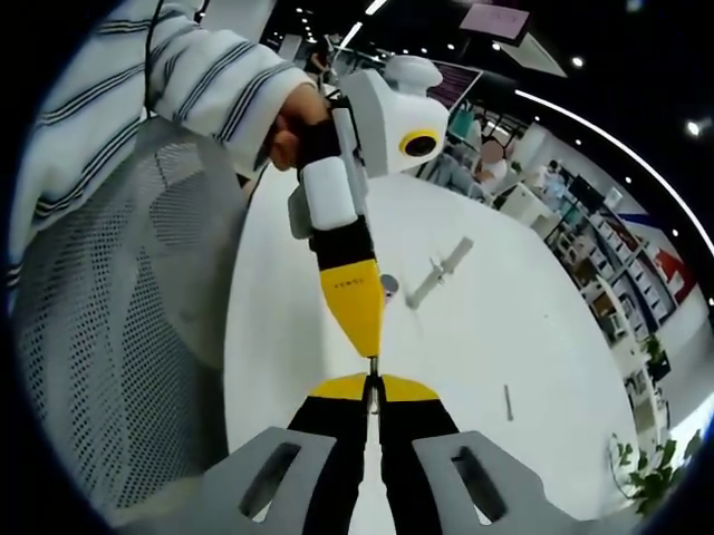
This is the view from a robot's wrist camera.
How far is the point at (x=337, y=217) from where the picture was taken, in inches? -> 3.9 inches
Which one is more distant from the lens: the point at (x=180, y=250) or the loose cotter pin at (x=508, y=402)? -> The loose cotter pin at (x=508, y=402)
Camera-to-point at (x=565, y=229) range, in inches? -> 118.2 inches
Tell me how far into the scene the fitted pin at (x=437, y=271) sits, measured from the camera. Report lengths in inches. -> 9.6 inches
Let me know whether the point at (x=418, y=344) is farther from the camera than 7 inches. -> Yes
